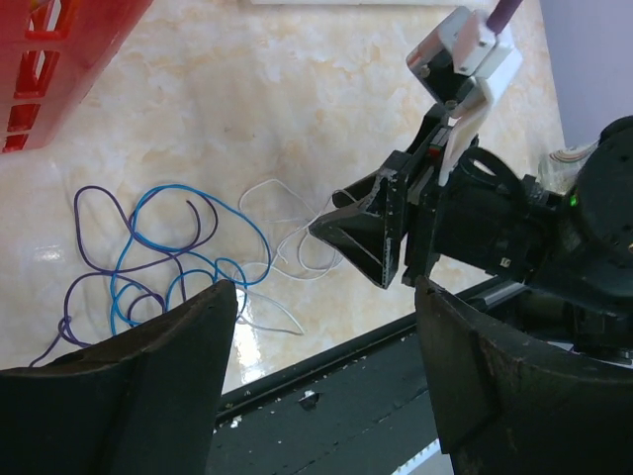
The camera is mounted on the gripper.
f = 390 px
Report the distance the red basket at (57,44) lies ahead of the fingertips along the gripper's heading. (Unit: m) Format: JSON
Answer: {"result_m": 0.021}
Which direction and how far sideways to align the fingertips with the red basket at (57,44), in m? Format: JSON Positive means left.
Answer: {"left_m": 0.070}
